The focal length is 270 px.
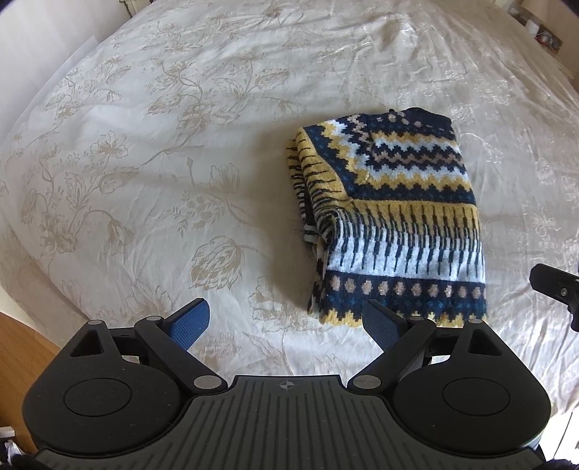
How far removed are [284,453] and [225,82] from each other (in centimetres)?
46.4

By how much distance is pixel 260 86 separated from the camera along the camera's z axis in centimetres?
37.2

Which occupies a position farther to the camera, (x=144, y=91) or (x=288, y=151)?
(x=144, y=91)

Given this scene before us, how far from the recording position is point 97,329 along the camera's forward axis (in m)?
0.078

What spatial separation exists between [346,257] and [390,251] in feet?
0.146

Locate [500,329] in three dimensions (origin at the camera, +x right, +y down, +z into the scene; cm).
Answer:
(25.2, 10.3, 22.9)

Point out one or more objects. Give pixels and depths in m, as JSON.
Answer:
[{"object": "knitted sweater", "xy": [394, 202], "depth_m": 0.258}, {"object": "cream floral bedspread", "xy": [152, 152], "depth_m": 0.325}]

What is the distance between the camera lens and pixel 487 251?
26.2 centimetres

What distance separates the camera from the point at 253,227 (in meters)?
0.277

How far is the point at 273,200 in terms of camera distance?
295 mm

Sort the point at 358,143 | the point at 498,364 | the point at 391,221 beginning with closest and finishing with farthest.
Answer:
the point at 498,364 → the point at 391,221 → the point at 358,143

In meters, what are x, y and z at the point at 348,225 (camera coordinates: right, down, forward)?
(0.053, -0.015, 0.228)

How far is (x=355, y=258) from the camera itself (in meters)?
0.233

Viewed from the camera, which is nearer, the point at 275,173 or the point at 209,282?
the point at 209,282

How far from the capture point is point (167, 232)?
271mm

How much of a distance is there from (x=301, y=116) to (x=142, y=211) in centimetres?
24.3

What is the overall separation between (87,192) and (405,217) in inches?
15.31

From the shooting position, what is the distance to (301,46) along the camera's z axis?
1.353ft
